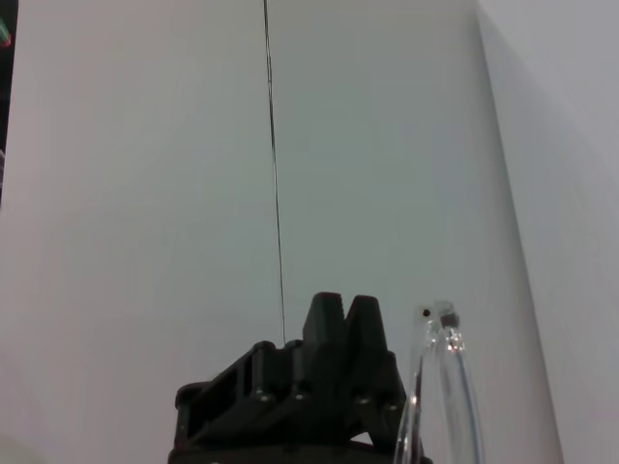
1. I want the one farther from the camera, the surface at (478,211) or the surface at (565,113).
The surface at (478,211).
2. Depth reading at the surface at (429,442)?
76.8cm.
3. depth of the surface at (529,22)
82.2cm.
4. How far does the surface at (116,32) sit from the surface at (504,334)?
73.7cm.
